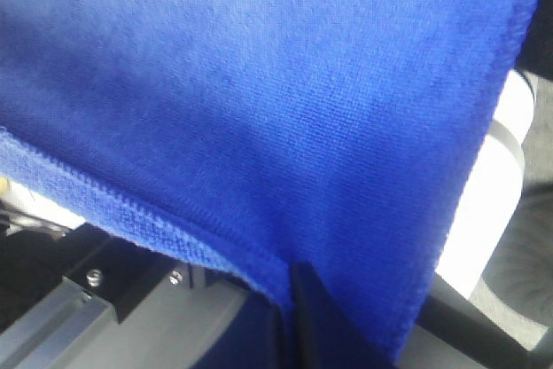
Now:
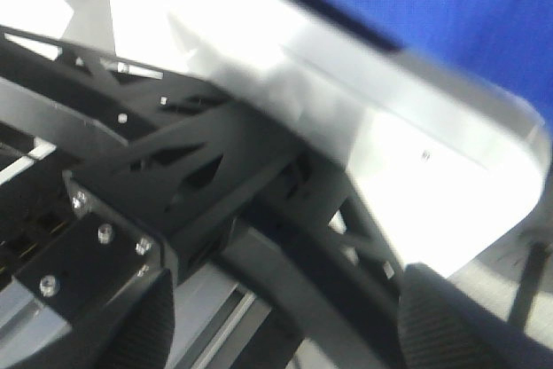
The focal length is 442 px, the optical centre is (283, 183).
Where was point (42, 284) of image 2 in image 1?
[90, 276]
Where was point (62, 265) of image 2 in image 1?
[105, 265]
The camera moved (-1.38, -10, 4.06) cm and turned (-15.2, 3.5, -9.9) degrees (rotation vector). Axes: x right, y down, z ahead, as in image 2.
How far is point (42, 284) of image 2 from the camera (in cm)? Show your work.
Match in image 1: (90, 276)
Lens distortion: small
Corrected for the turn = (90, 276) rotated by (15.2, -3.5, 9.9) degrees = (56, 121)
Disparity in y = 121 - 284 = -163 px
Pixels from centre = 121 - 183 = -62 px
Depth = (focal length * move down - pixels from centre * move ahead) / disparity = (442 * (-10) - (-62) * 4.06) / (-163) = (-4420 - (-251.72)) / (-163) = -4168.28 / (-163) = 25.6 cm
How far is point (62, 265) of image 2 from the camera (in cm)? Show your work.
Match in image 1: (105, 265)
Lens distortion: small
Corrected for the turn = (105, 265) rotated by (15.2, -3.5, 9.9) degrees = (72, 113)
Disparity in y = 113 - 265 = -152 px
Pixels from centre = 113 - 183 = -70 px
Depth = (focal length * move down - pixels from centre * move ahead) / disparity = (442 * (-10) - (-70) * 4.06) / (-152) = (-4420 - (-284.2)) / (-152) = -4135.8 / (-152) = 27.2 cm
